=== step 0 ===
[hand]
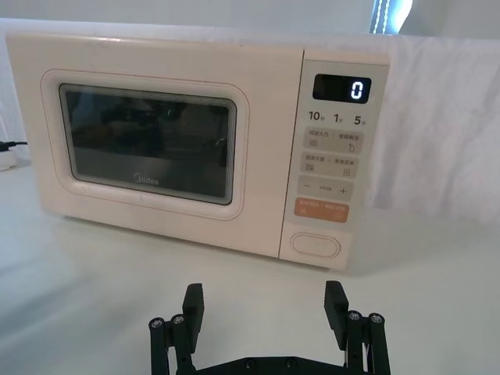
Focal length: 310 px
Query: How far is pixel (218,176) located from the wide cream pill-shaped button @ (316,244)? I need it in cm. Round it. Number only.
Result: 14
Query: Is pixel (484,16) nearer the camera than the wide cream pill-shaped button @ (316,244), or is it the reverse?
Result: wide cream pill-shaped button @ (316,244)
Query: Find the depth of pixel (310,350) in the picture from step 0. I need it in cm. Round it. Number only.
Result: 28
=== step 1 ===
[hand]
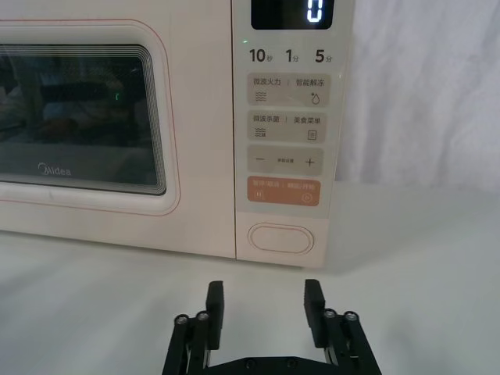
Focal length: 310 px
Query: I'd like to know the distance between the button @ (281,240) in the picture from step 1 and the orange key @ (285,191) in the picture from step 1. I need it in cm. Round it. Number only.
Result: 5
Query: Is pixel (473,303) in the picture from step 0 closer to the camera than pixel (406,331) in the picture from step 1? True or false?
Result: false
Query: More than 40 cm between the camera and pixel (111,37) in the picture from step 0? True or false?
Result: false
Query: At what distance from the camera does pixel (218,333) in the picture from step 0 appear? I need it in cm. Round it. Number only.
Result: 29
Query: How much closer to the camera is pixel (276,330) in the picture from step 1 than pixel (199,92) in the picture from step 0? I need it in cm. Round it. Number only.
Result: 9
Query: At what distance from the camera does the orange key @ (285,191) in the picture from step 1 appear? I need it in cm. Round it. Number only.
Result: 25
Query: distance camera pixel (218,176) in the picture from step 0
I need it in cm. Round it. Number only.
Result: 36
